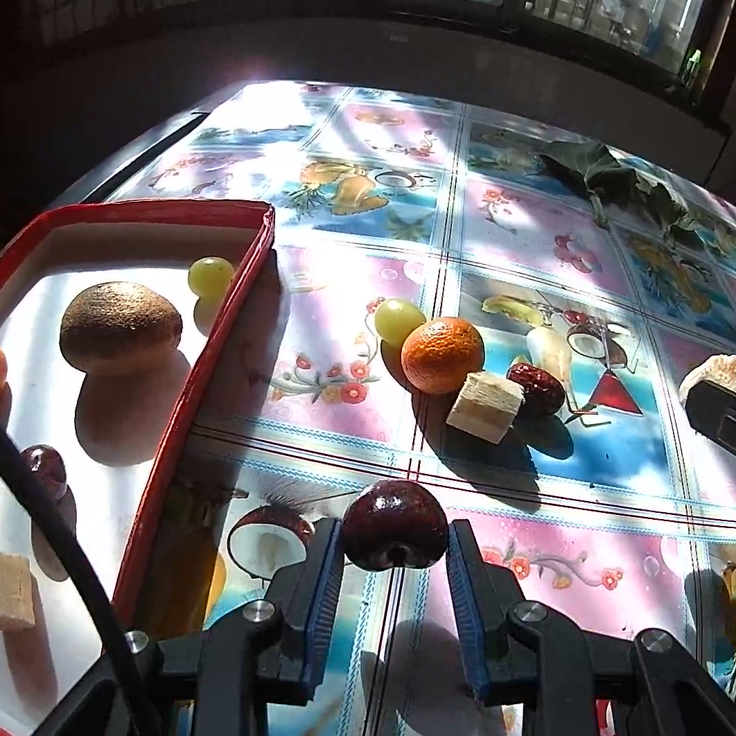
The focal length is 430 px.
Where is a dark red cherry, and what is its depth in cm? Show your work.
Position in the image: (394, 522)
Opposite edges: (340, 527), (447, 522)
Apparent size = √((447 - 340)² + (527 - 522)²) = 107 px
Actual size ≈ 3.0 cm
Distance = focal length × actual size / apparent size = 430 × 3.0 / 107 = 12.1 cm
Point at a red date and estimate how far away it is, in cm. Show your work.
Position in the image: (536, 387)
Opposite edges: (525, 361), (549, 415)
Apparent size = √((549 - 525)² + (415 - 361)²) = 59 px
Actual size ≈ 2.7 cm
Distance = focal length × actual size / apparent size = 430 × 2.7 / 59 = 19.7 cm
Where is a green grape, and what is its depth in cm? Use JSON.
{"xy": [211, 276], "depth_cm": 19.8}
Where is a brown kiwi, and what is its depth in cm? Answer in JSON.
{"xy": [120, 326], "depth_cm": 15.4}
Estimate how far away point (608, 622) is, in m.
0.146
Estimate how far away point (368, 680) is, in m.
0.128
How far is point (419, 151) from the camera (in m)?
0.356
